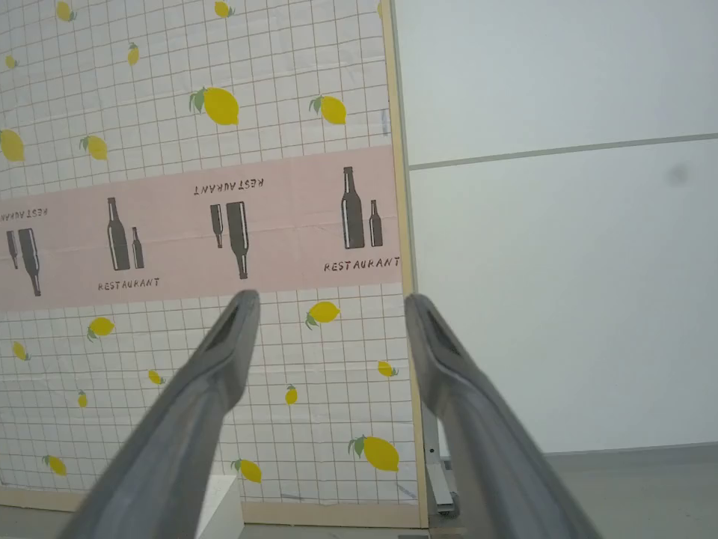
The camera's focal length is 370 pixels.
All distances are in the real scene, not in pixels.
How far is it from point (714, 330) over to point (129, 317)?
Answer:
58.0 inches
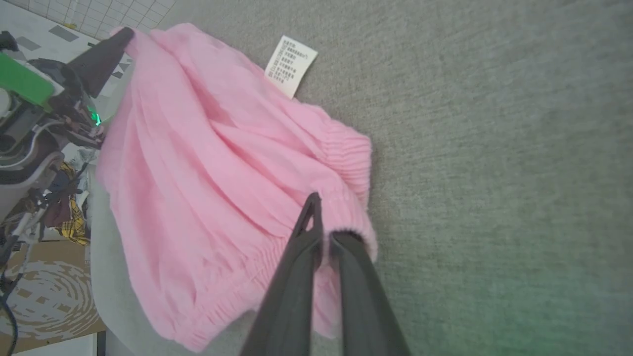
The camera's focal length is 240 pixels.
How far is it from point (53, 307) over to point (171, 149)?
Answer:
68.1 inches
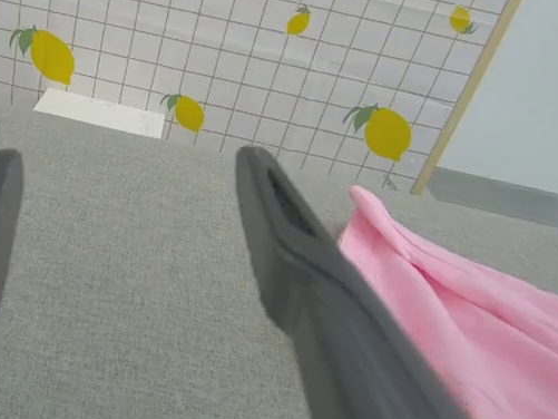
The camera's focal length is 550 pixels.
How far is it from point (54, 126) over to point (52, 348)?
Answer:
8.7 inches
